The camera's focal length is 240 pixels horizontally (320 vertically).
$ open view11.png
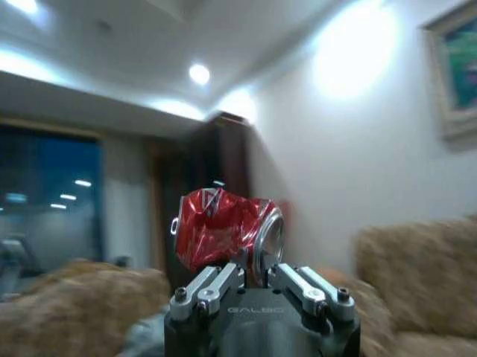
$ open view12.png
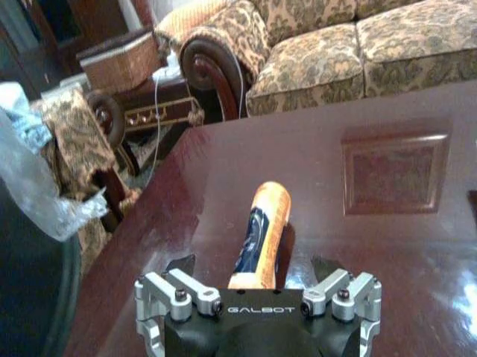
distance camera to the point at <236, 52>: 1.12 m.
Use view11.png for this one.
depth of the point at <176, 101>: 2.82 m.
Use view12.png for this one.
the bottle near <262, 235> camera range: 0.34 m.
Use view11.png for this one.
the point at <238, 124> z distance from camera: 2.58 m.
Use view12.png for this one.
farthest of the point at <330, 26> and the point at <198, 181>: The point at <330, 26>.
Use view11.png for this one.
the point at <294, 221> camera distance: 2.25 m.
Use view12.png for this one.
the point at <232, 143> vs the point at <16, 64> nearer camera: The point at <232, 143>.
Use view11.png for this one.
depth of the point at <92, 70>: 2.19 m.
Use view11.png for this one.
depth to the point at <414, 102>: 1.60 m.
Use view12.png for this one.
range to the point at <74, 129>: 0.89 m.
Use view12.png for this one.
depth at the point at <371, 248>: 0.35 m.
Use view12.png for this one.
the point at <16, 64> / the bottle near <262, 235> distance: 2.87 m.
